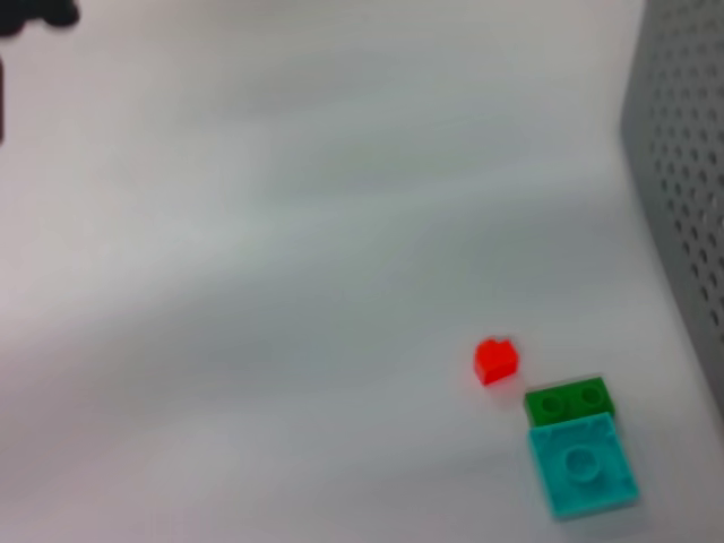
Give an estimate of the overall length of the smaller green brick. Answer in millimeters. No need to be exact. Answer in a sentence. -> It's about 32 millimeters long.
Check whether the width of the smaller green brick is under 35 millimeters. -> Yes
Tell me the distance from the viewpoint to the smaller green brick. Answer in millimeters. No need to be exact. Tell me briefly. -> Roughly 274 millimeters from the viewpoint.
